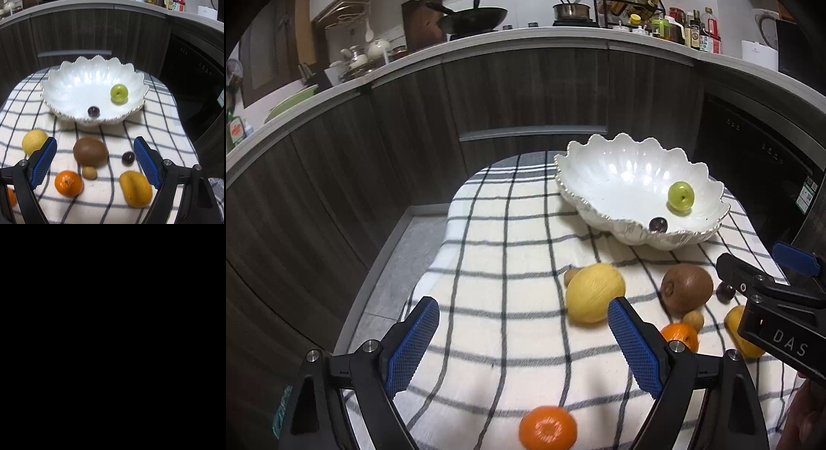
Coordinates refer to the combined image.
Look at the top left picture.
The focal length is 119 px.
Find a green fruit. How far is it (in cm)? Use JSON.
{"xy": [118, 92], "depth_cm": 29.9}
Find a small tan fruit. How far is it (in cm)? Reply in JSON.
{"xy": [89, 173], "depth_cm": 18.1}
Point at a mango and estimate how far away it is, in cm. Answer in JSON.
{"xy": [136, 188], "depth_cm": 14.7}
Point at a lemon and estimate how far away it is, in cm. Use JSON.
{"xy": [33, 141], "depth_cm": 19.2}
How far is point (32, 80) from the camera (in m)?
0.429
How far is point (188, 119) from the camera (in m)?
0.485
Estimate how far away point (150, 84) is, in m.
0.402
